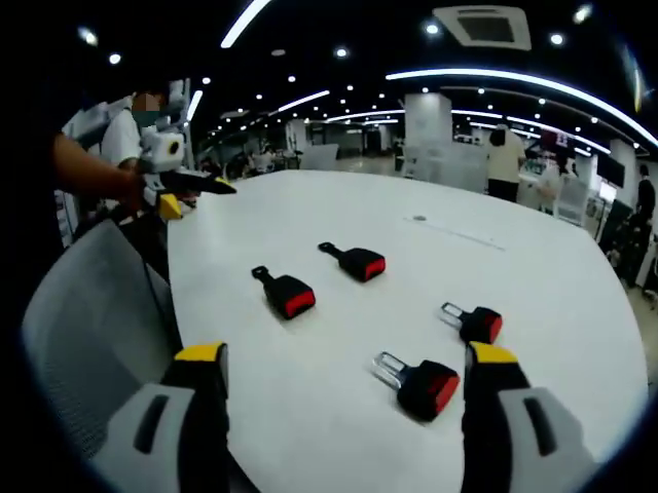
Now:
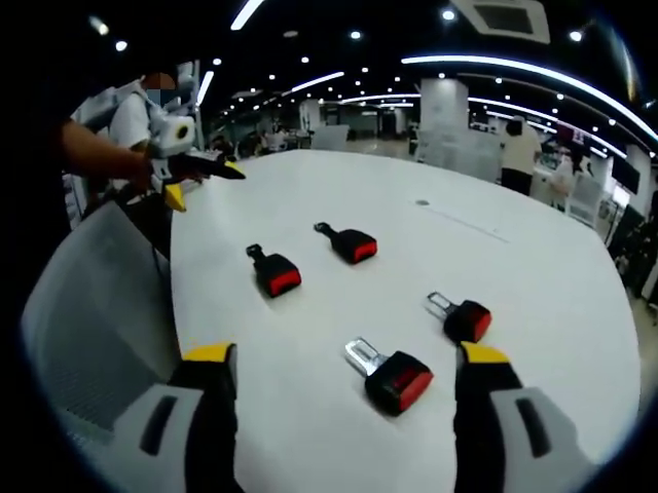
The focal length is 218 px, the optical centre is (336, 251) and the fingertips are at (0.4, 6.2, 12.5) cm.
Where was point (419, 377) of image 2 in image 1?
[449, 383]
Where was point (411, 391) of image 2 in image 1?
[443, 397]
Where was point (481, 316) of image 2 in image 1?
[493, 321]
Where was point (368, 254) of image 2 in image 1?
[377, 271]
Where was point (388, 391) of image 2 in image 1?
[421, 399]
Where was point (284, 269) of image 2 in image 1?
[297, 290]
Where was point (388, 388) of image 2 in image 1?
[420, 397]
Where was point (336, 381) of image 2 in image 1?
[364, 395]
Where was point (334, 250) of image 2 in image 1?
[342, 269]
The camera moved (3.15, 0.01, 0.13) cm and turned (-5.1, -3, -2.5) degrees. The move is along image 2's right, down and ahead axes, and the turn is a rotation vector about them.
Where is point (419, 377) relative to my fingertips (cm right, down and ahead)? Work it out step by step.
Same point in image 1: (449, 383)
Lens distortion: too large to triangulate
Depth ≈ 14.9 cm
Right of the camera ≈ 6.9 cm
Down from the camera ≈ 10.4 cm
Offset = (right, down, depth) - fingertips = (6.9, 10.4, 14.9) - (0.4, 6.2, 12.5) = (6.5, 4.2, 2.4) cm
Is that point where the fingertips would close? no
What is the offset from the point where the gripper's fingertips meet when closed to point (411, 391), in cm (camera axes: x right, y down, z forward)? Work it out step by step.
Same point in image 1: (443, 397)
Lens distortion: too large to triangulate
Depth ≈ 14.1 cm
Right of the camera ≈ 6.1 cm
Down from the camera ≈ 11.3 cm
Offset = (right, down, depth) - fingertips = (6.1, 11.3, 14.1) - (0.4, 6.2, 12.5) = (5.7, 5.1, 1.6) cm
Is that point where the fingertips would close? no
